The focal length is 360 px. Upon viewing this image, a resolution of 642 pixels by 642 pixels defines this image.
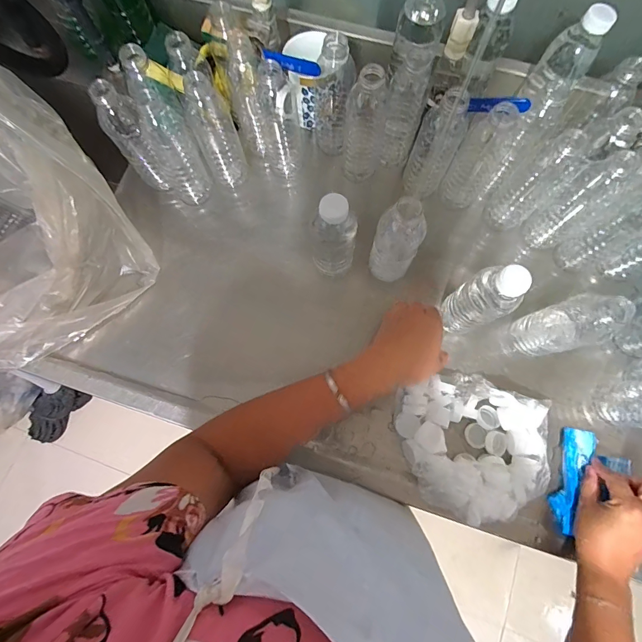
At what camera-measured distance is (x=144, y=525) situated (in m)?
0.229

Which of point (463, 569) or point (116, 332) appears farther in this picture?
point (463, 569)

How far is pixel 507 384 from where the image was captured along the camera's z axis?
50.4 cm

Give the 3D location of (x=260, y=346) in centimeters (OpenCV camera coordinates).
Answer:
(-9.2, 3.8, 53.8)

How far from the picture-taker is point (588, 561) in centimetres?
39.9

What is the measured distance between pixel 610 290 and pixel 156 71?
744 millimetres

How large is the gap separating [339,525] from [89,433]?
60.11 inches

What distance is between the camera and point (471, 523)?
418 millimetres

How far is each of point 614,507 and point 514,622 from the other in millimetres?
1118

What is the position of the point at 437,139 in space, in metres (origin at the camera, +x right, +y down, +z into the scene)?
(0.160, -0.248, 0.485)

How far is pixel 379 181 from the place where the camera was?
695 mm

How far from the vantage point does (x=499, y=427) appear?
476mm

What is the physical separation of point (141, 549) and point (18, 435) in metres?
1.554

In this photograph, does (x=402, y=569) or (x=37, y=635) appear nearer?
(x=37, y=635)

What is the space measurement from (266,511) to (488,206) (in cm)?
53.4

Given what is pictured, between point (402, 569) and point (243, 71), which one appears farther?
point (243, 71)

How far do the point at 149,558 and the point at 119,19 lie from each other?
72.9 cm

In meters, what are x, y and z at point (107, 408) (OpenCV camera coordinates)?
(-0.872, 0.357, 1.453)

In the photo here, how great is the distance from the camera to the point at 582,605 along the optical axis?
1.228ft

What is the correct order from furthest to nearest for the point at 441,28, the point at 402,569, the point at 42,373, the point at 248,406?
the point at 42,373, the point at 441,28, the point at 248,406, the point at 402,569

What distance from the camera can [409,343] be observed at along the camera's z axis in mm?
390

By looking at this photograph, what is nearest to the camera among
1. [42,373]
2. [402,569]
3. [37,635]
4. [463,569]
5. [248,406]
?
[37,635]

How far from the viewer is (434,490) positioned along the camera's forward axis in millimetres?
441
